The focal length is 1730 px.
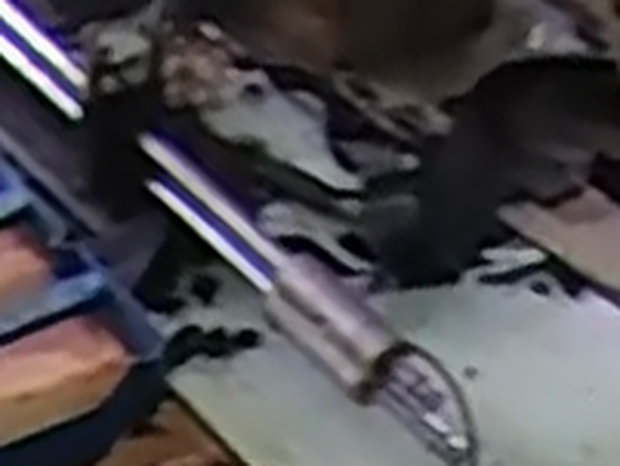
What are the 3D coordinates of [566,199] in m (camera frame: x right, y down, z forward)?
(0.126, -0.017, 0.877)

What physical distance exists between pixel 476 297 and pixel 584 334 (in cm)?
5.3

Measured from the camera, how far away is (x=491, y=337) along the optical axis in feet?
2.722

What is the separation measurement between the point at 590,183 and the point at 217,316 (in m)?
0.205

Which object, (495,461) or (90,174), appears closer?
(495,461)

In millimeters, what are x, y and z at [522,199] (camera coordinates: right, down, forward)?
(105, -17, 878)

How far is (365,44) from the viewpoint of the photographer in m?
0.965

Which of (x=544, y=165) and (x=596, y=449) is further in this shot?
(x=544, y=165)

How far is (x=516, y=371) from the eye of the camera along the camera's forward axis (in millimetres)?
822

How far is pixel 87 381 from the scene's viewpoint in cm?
78.1

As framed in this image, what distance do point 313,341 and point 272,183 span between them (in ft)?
0.464

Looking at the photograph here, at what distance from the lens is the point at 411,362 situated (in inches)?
28.16

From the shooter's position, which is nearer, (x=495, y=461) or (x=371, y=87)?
(x=495, y=461)

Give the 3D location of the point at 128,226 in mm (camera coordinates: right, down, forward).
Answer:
(-89, -3, 847)

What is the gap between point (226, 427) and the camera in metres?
0.762

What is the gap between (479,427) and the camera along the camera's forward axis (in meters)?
0.745

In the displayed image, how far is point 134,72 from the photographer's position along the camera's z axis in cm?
82.0

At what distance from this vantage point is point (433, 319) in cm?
81.8

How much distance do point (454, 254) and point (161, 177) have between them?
0.479 ft

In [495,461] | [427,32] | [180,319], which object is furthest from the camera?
[427,32]

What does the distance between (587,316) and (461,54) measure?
7.10 inches

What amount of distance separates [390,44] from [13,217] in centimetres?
24.3

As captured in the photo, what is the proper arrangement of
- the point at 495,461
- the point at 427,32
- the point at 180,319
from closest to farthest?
the point at 495,461
the point at 180,319
the point at 427,32
